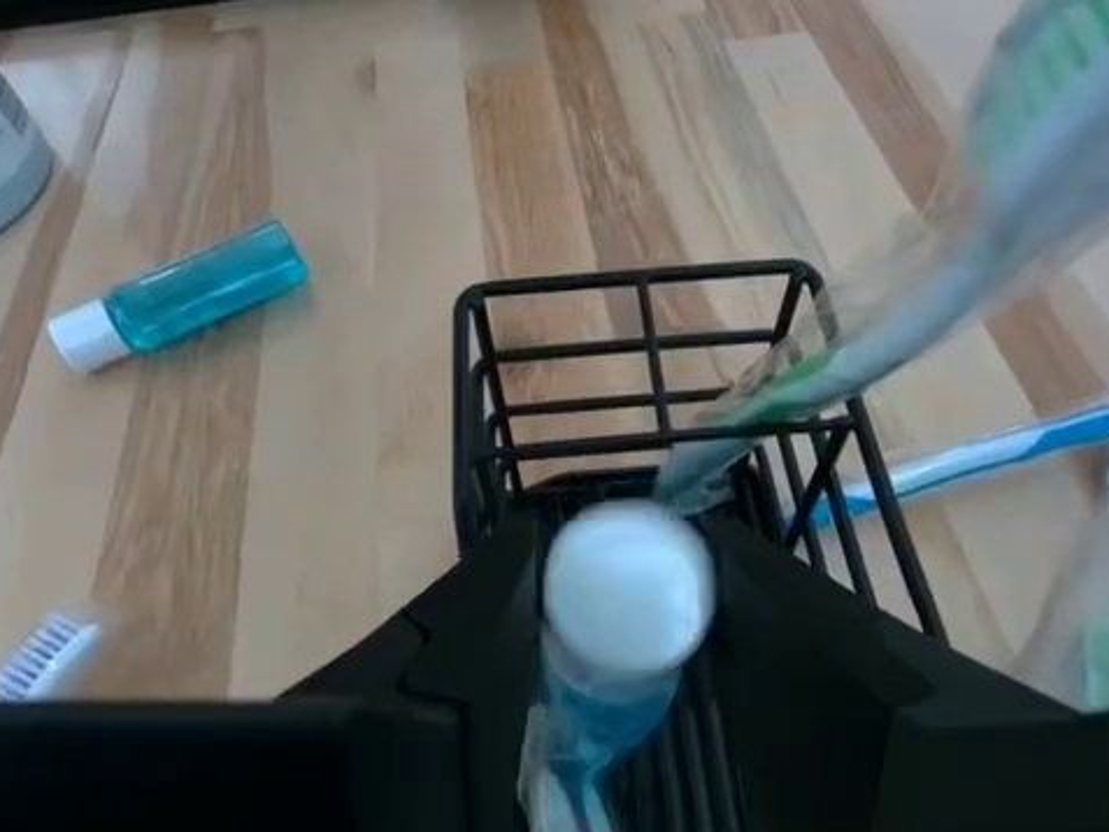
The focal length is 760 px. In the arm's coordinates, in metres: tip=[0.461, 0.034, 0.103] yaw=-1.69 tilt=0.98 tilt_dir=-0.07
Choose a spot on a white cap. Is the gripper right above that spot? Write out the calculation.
White cap: at (617, 579)
Spot straight below the gripper: (622, 548)
Error right in the picture ~ -0.002 m
Error up in the picture ~ -0.010 m
Picture right, in the arm's axes = (cos(yaw), sin(yaw)) = (cos(-1.69), sin(-1.69)) = (-0.119, -0.993)
Picture up, in the arm's axes = (-sin(yaw), cos(yaw)) = (0.993, -0.119)
Move = error right * picture right + error up * picture up = -0.002 * (-0.119, -0.993) + (-0.010) * (0.993, -0.119) = (-0.010, 0.003) m
New position = tip + move = (0.461, 0.034) + (-0.010, 0.003) = (0.451, 0.037) m
Length of the move = sqrt((-0.010)**2 + 0.003**2) = 0.010 m
Lined up (within 0.02 m)? 0.010 < 0.02, so yes
